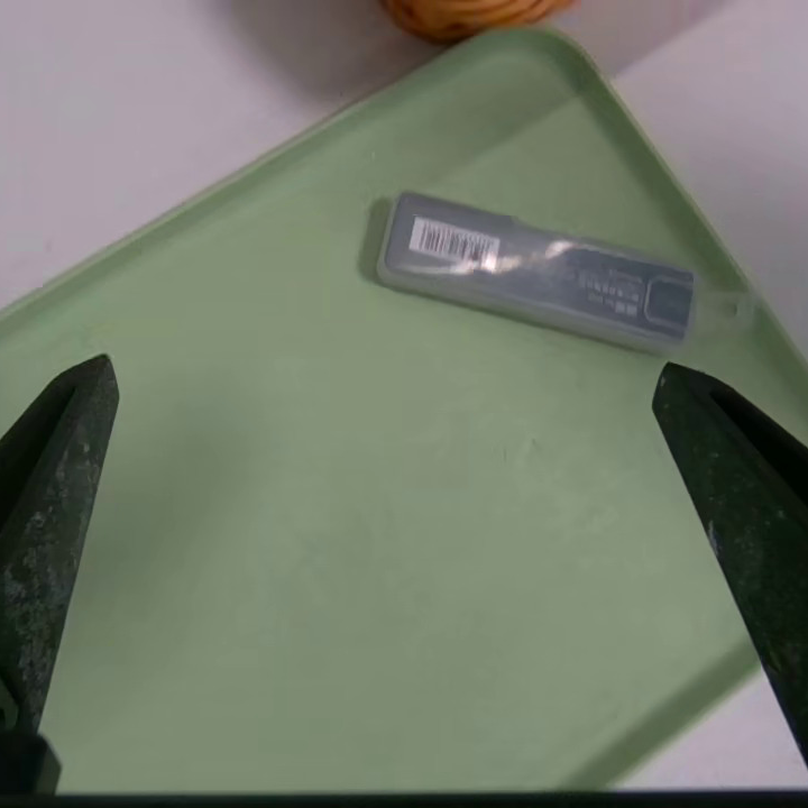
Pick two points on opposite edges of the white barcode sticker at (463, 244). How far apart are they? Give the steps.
Actual span ≈ 3.4 cm
Endpoints: (410, 233), (496, 252)
Span in the image = √((496 − 410)² + (252 − 233)²) = 88 px
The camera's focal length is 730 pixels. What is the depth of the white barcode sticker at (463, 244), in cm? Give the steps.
Distance = focal length × actual span / span in the image = 730 × 3.4 / 88 = 28.2 cm
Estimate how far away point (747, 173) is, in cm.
31.0
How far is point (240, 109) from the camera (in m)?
0.295
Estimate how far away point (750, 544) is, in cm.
9.5
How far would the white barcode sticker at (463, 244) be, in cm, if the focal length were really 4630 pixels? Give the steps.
Distance = focal length × actual span / span in the image = 4630 × 3.4 / 88 = 178.9 cm
